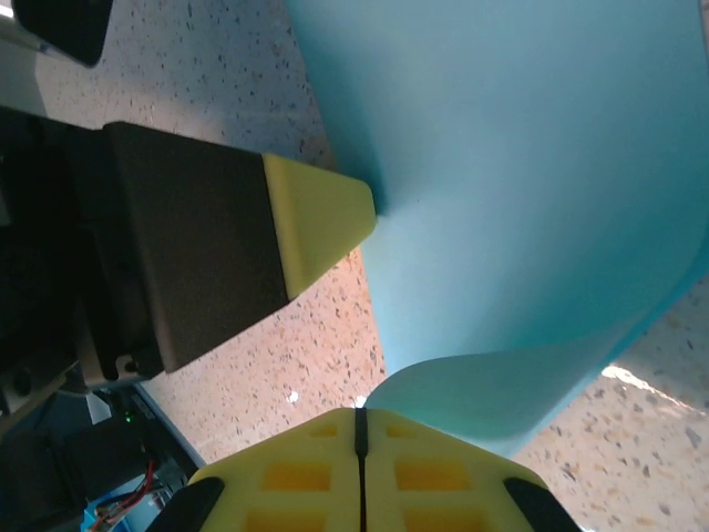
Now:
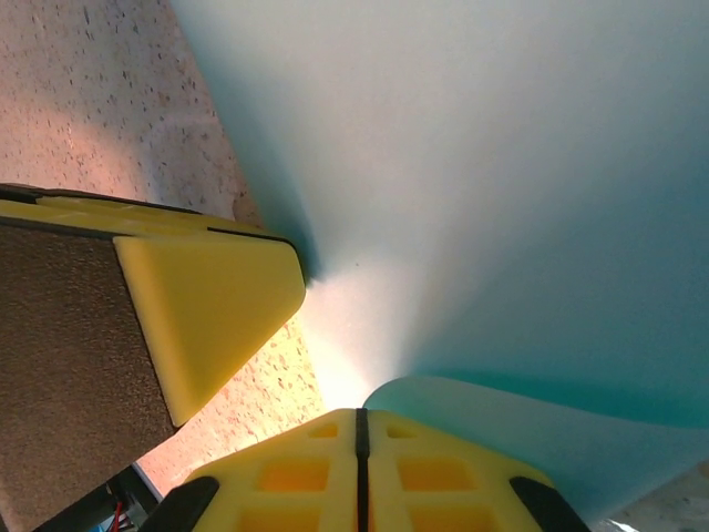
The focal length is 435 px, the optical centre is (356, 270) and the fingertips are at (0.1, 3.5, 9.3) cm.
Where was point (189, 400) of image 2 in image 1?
[300, 278]
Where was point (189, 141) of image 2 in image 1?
[277, 110]
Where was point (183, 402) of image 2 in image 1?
[296, 279]
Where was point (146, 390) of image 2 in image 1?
[272, 269]
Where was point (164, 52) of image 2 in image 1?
[263, 39]
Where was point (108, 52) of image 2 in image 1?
[206, 40]
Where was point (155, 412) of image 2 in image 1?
[275, 285]
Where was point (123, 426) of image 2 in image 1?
[252, 294]
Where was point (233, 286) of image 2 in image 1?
[330, 205]
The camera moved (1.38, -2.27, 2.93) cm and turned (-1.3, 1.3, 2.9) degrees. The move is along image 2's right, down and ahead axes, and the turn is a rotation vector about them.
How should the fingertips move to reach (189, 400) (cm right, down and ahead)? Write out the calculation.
Match in image 1: (300, 278)
Lens distortion: small
Corrected for the turn = (300, 278) rotated by (1.3, -1.3, -2.9) degrees = (290, 271)
Shift in y = 271 - 400 = -129 px
Pixels from centre = 271 - 270 = 1 px
Depth = (focal length * move down - pixels from centre * move ahead) / shift = (435 * (-2.27) - 1 * 2.93) / (-129) = (-987.45 - 2.93) / (-129) = -990.38 / (-129) = 7.7 cm
Right of the camera = (x - centre x) * depth / focal length = (189 - 356) * 7.7 / 435 = -3.0 cm
Down from the camera = (y - centre y) * depth / focal length = (400 - 270) * 7.7 / 435 = 2.3 cm
Offset = (right, down, depth) - fingertips = (-3.0, 2.3, 7.7) - (0.1, 3.5, 9.3) = (-3.1, -1.2, -1.6) cm
Between the fingers? maybe
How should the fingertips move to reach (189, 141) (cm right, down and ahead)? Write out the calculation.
Match in image 1: (277, 110)
Lens distortion: small
Corrected for the turn = (277, 110) rotated by (1.3, -1.3, -2.9) degrees = (258, 102)
Shift in x = 258 - 189 = 69 px
Pixels from centre = 258 - 356 = -98 px
Depth = (focal length * move right - pixels from centre * move ahead) / shift = (435 * 1.38 - (-98) * 2.93) / 69 = (600.3 - (-287.14)) / 69 = 887.44 / 69 = 12.9 cm
Right of the camera = (x - centre x) * depth / focal length = (189 - 356) * 12.9 / 435 = -5.0 cm
Down from the camera = (y - centre y) * depth / focal length = (141 - 270) * 12.9 / 435 = -3.8 cm
Offset = (right, down, depth) - fingertips = (-5.0, -3.8, 12.9) - (0.1, 3.5, 9.3) = (-5.1, -7.3, 3.6) cm
Between the fingers? no
